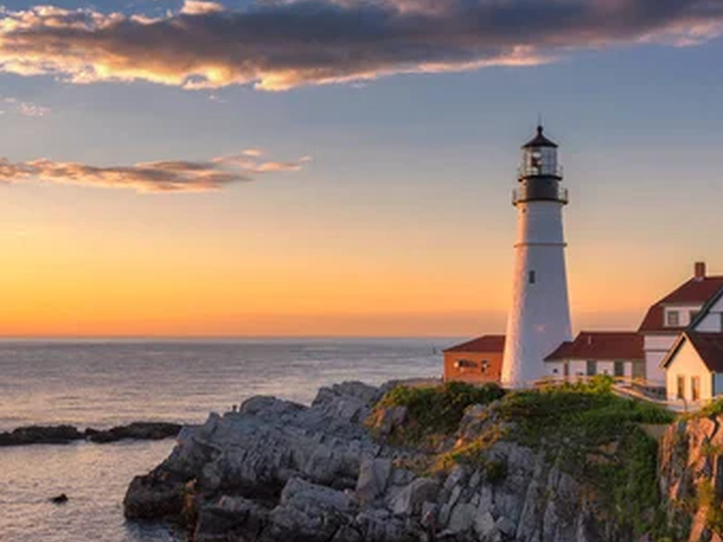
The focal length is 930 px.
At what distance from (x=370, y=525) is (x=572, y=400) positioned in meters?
11.1

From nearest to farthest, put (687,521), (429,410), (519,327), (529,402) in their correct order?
(687,521) → (529,402) → (429,410) → (519,327)

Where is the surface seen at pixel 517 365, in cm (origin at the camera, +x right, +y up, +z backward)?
(882, -540, -5234)

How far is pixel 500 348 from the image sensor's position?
60.9 metres

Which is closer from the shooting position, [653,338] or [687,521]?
[687,521]

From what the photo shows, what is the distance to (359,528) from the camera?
103 feet

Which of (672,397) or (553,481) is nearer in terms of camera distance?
(553,481)

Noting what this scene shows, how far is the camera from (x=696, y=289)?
161ft

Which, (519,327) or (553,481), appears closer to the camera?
(553,481)

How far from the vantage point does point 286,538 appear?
105 ft

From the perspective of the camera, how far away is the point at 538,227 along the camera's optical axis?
5224 centimetres

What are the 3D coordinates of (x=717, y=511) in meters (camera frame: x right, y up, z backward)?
(10.25, -6.91, -26.41)

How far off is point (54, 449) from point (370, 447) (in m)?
32.9

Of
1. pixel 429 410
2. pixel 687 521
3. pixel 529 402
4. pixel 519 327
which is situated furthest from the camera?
pixel 519 327

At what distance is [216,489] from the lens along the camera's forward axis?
1641 inches

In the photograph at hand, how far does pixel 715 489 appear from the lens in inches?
1056

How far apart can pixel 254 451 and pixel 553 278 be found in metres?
20.1

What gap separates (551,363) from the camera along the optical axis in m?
51.6

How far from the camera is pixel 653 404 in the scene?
35789mm

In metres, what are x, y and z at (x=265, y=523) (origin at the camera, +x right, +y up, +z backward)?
(-3.52, -9.28, -33.71)

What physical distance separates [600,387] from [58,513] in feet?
85.5

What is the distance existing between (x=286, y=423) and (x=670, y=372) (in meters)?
19.5

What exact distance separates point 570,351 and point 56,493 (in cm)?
2876
